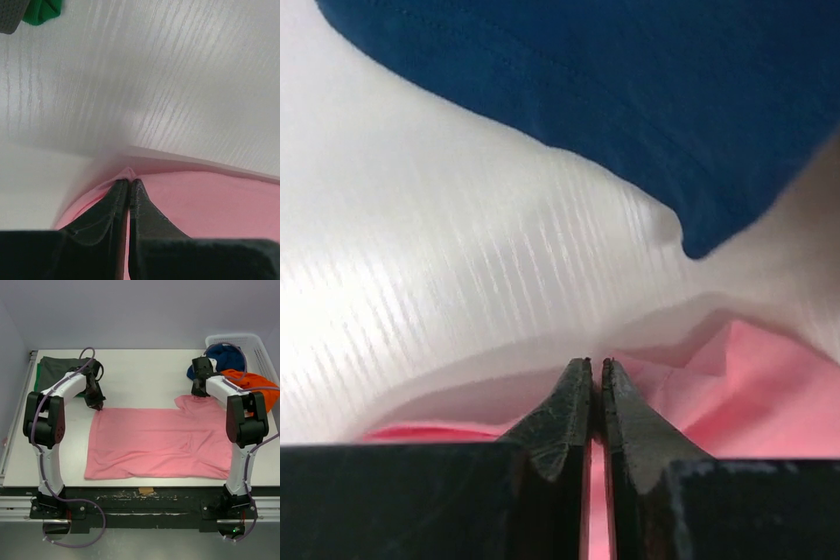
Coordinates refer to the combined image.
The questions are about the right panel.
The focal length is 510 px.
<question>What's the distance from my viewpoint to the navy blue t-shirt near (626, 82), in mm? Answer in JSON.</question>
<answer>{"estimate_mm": 142}</answer>
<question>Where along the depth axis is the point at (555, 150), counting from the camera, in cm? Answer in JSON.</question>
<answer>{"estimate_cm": 15.6}</answer>
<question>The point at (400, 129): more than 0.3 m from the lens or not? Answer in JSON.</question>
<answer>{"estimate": false}</answer>
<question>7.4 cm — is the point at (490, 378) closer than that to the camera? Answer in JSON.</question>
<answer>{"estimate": false}</answer>
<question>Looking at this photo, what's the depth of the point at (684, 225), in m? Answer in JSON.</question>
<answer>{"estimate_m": 0.147}</answer>
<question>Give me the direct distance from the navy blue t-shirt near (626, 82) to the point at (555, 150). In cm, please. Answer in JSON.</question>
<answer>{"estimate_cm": 2.9}</answer>
